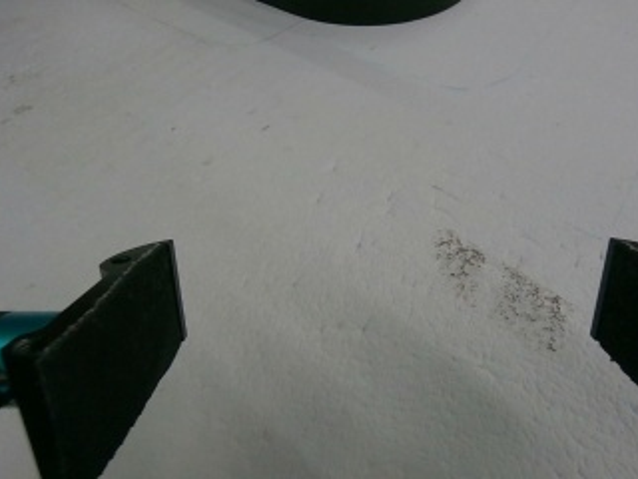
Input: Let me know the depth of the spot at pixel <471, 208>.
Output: Approx. 7 inches
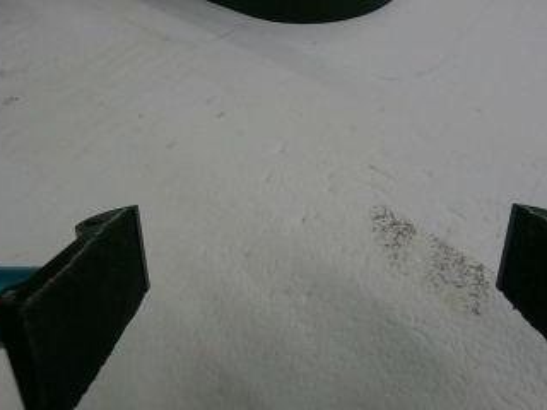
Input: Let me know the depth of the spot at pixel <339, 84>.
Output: Approx. 8 inches
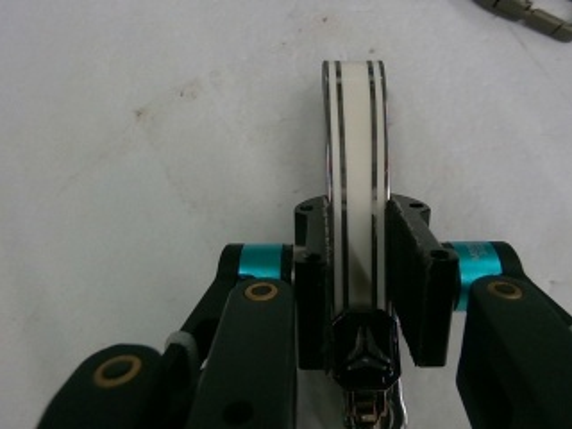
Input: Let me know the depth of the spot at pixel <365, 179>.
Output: Approx. 3 inches
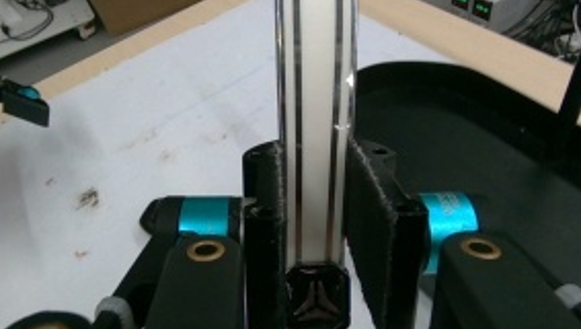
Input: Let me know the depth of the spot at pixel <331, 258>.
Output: Approx. 4 inches
